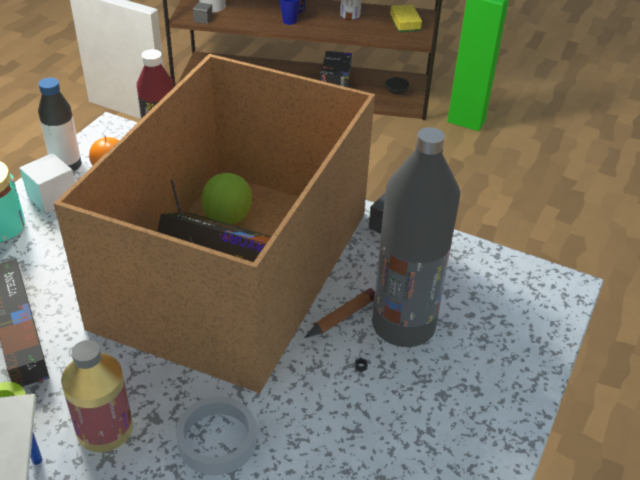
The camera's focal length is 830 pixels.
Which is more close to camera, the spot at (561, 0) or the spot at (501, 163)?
Pretty sure it's the spot at (501, 163).
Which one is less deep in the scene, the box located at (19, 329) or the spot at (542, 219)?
The box located at (19, 329) sits closer.
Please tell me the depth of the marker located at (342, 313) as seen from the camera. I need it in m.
Depth: 1.12 metres.
